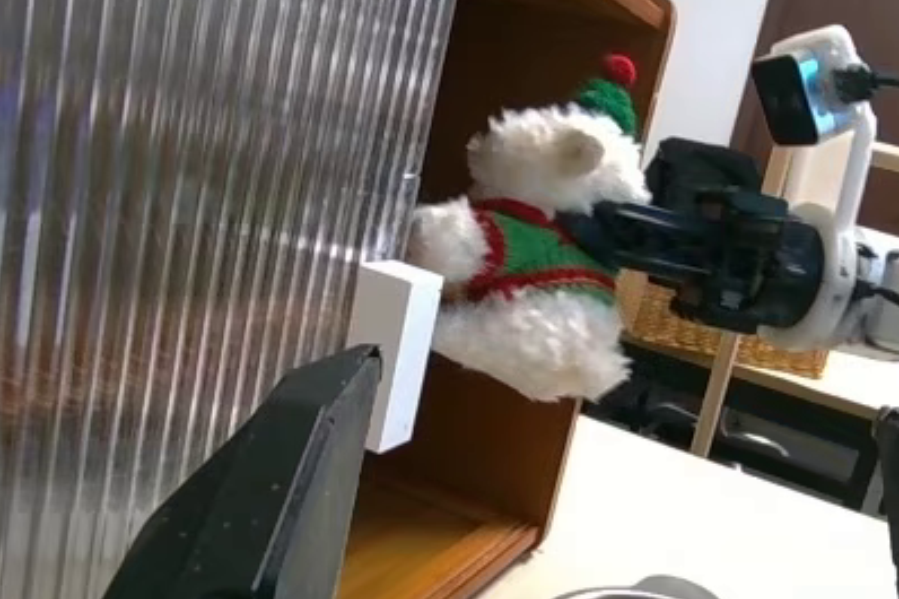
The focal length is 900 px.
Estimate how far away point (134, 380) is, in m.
0.199
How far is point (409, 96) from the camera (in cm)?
26.3
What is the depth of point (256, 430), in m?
0.083
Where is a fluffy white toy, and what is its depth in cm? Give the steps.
Pixel: (527, 310)
Opposite edges: (508, 384), (544, 106)
Apparent size = sqrt((544 - 508)**2 + (384 - 106)**2) = 280 px
True size ~ 10.9 cm
Depth = focal length * true size / apparent size = 900 * 10.9 / 280 = 35.0 cm
